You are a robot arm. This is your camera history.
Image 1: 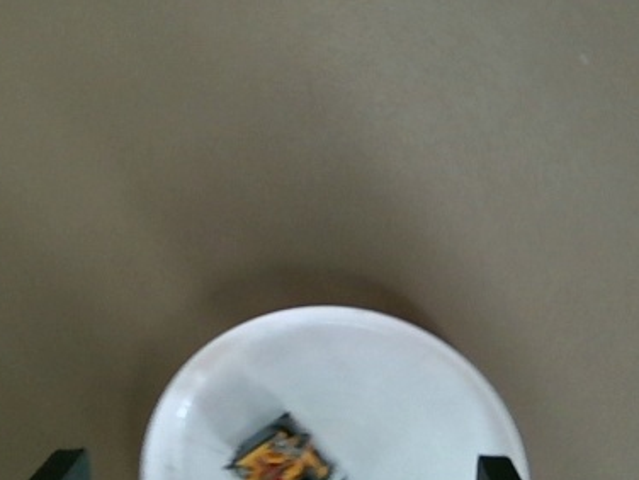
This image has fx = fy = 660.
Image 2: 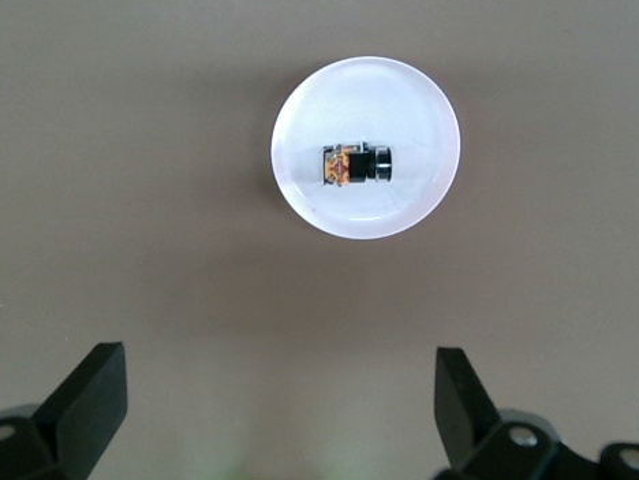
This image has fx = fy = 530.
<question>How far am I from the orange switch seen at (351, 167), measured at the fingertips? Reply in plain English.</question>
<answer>Right now, the orange switch seen at (351, 167) is 13.7 inches from the gripper tips.</answer>
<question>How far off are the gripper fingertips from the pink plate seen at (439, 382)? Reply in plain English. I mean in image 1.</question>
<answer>The pink plate seen at (439, 382) lies roughly 6.3 inches from the fingertips.</answer>
